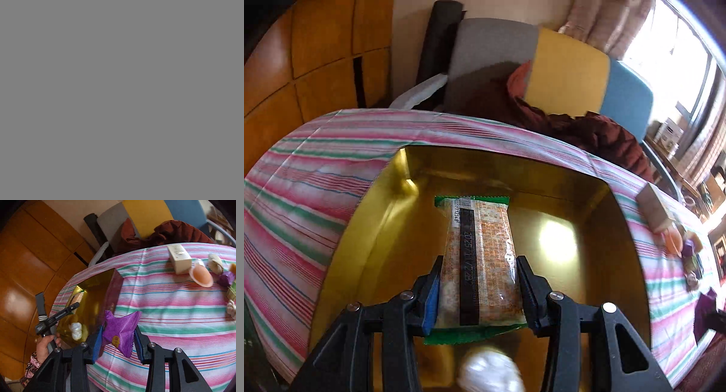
I wonder if the surface at (358, 225) is further away from the camera than the surface at (356, 107).
No.
Can you tell if the gold-lined box at (370, 228) is more than 7.8 cm away from the camera?
Yes.
Need depth of the surface at (466, 366) from the camera.
Around 8.9 cm.
Along the viewing direction, how far away is the surface at (612, 198)?
Around 19.3 cm.
How much distance separates the camera from the surface at (495, 188)?
Around 23.8 cm.
Would you say the surface at (495, 352) is behind the surface at (428, 173), depth-wise, from the camera's view?
No.
Give the 3D distance separating the surface at (466, 366) and the gold-lined box at (370, 228).
Around 14.8 cm.
I'm wondering how far the surface at (612, 198) is from the surface at (428, 173).
Around 24.3 cm.
